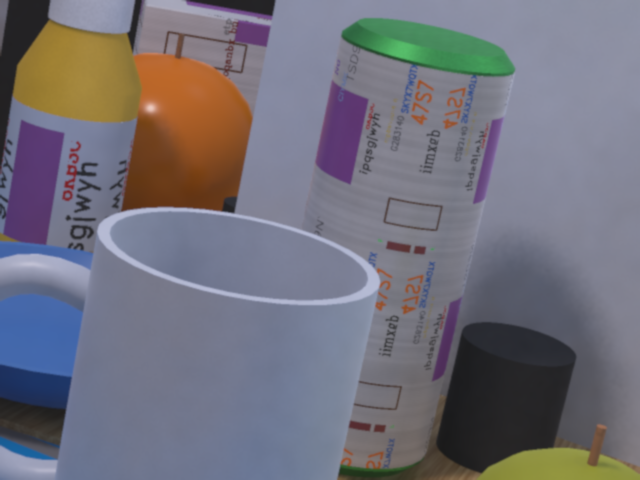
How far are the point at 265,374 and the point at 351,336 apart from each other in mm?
25

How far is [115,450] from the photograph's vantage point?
424 millimetres

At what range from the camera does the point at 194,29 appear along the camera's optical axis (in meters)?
0.81

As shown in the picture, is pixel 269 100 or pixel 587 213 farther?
pixel 269 100

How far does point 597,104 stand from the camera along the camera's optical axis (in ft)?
1.95

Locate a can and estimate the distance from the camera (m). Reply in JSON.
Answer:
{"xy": [406, 211], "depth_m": 0.523}

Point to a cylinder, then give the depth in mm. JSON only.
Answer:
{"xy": [503, 394], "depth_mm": 566}

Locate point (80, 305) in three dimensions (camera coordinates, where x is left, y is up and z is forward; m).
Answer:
(0.059, -0.016, 0.442)

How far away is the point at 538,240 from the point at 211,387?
0.734 feet

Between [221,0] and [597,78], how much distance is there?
129.6cm

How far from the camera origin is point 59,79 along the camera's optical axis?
642mm

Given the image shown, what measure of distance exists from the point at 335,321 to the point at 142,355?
4.6 centimetres

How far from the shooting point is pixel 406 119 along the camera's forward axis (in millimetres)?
516

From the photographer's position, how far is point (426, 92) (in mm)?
513

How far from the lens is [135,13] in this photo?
6.252 ft

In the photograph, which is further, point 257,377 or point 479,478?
point 479,478

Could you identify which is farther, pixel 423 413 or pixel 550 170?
pixel 550 170

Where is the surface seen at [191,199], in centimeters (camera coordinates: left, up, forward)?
(5.2, 1.6, 72.8)

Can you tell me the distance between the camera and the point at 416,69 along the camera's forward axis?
512mm
